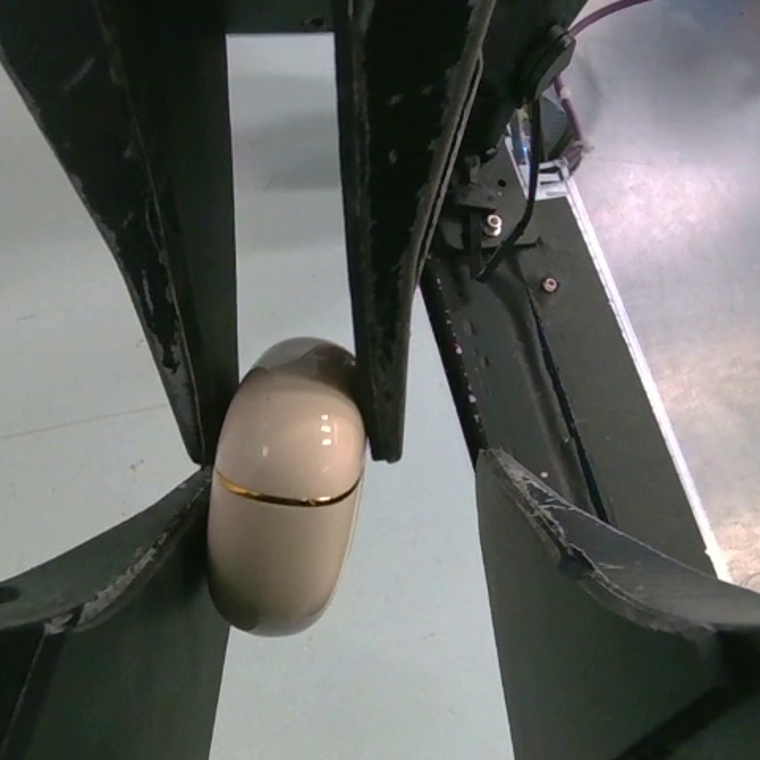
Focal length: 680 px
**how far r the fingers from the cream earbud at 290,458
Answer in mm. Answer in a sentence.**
The straight-line distance between the gripper tips and the cream earbud at 290,458 is 56 mm.

